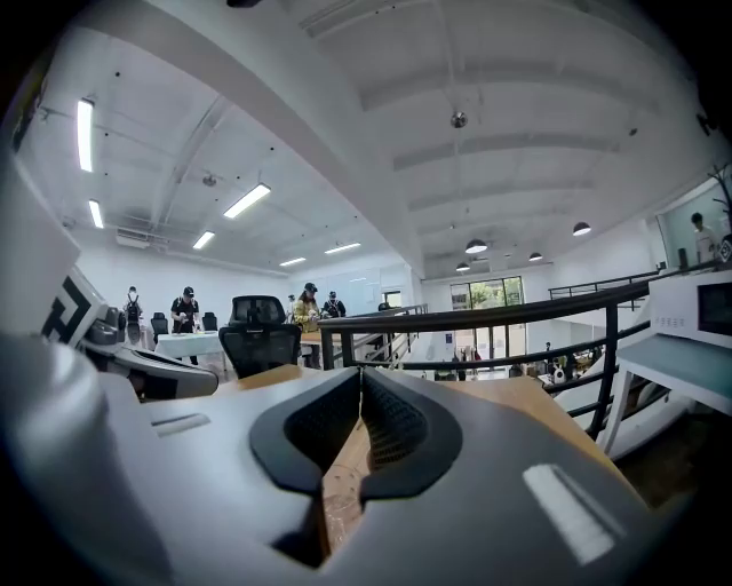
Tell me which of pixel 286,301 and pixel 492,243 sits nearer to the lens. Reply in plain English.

It looks like pixel 492,243 is nearer.

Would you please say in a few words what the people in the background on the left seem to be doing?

Standing and working at tables

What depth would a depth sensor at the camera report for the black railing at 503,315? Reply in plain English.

It's 0.62 m away.

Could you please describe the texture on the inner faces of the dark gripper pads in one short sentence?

The inner faces have a fine, grid-like texture of small repeating marks.

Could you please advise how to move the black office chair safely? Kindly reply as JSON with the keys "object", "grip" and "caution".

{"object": "black office chair", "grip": "hold the backrest firmly and push or pull it slowly", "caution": "keep it clear of people, tables and the railing"}

